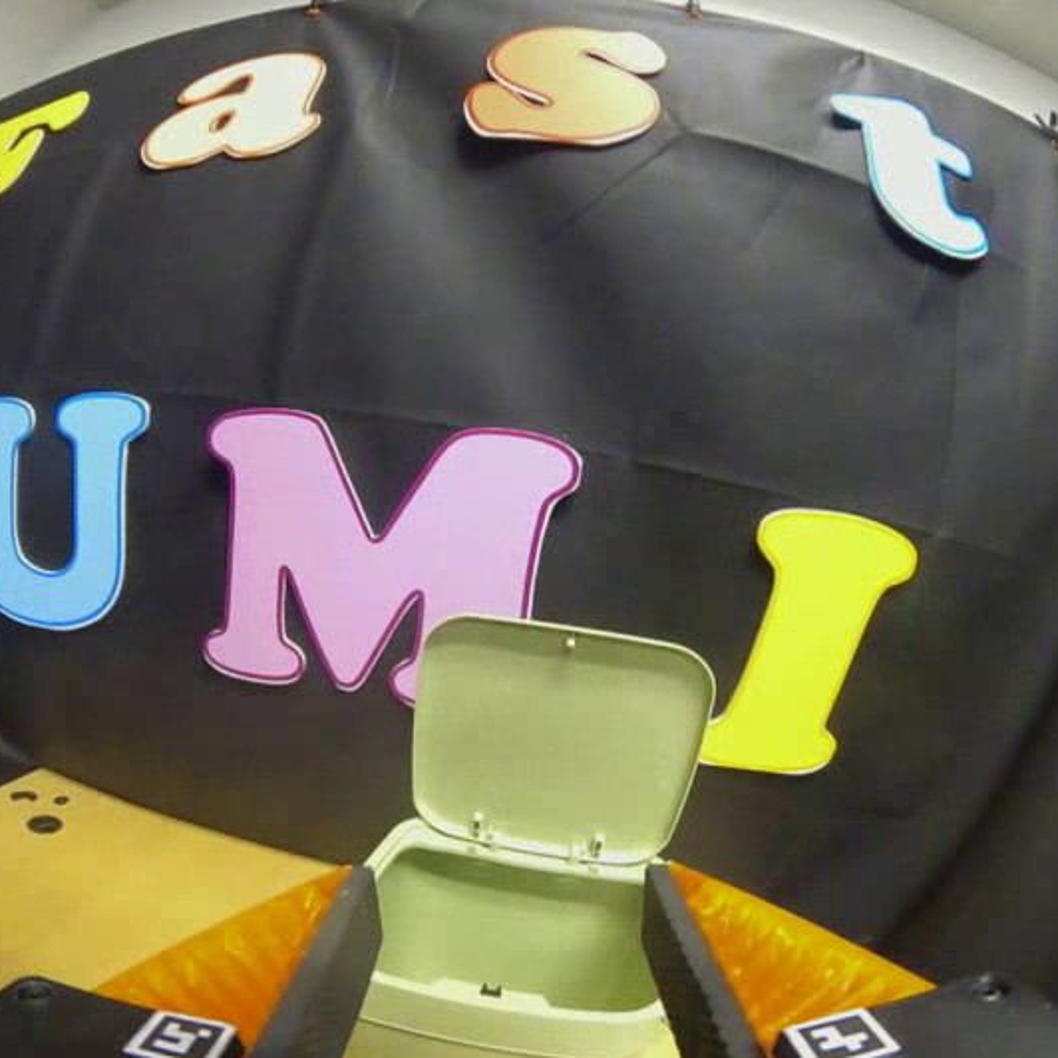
Query: Which is it for the lid near (x=559, y=710) to reach the pale green garbage bin near (x=506, y=1029): farther from the camera, or closer to it?
Result: closer
Query: Would the robot find the lid near (x=559, y=710) too wide for its fingers, which open to 40 centimeters? Yes or no?
Result: no
Query: To get the pale green garbage bin near (x=506, y=1029) to the lid near (x=559, y=710), which way does it have to go in the frame: down or up?
Result: up
